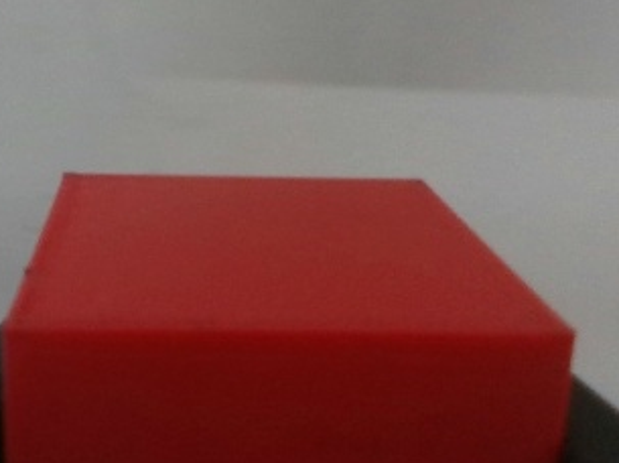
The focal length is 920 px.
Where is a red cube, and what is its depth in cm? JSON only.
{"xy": [283, 348], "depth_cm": 9.6}
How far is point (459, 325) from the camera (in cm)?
10.5
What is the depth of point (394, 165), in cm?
19.2
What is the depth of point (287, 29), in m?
0.185
